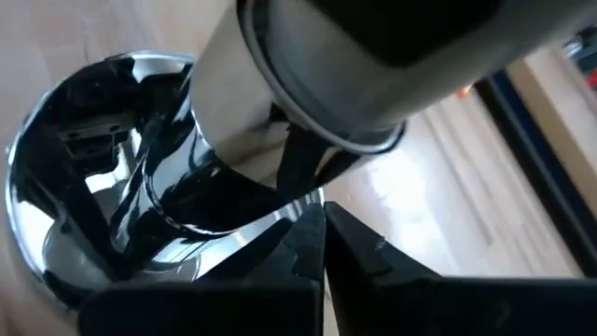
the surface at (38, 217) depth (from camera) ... 3.2 inches.
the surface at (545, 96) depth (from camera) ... 16.2 inches.
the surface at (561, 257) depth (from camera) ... 13.0 inches.
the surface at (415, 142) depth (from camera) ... 8.7 inches.
